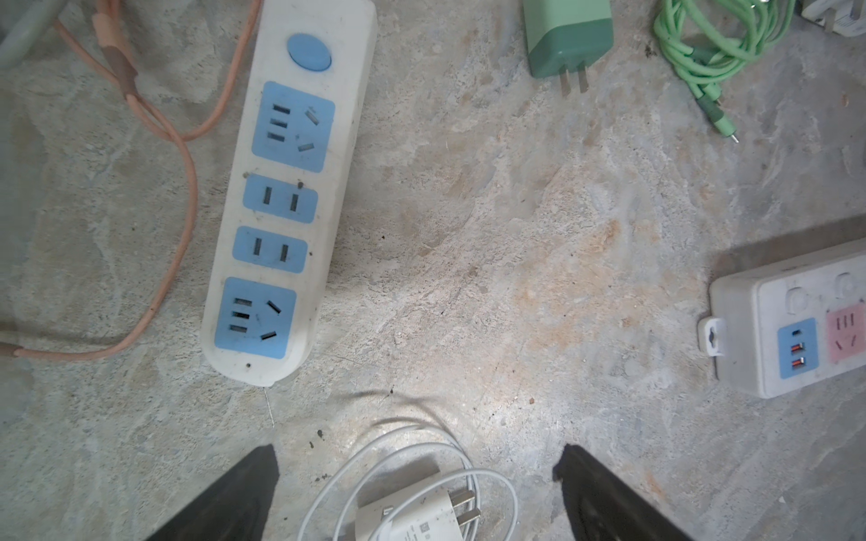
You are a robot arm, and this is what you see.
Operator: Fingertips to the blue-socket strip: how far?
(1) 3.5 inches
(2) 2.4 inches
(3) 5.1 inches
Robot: (3)
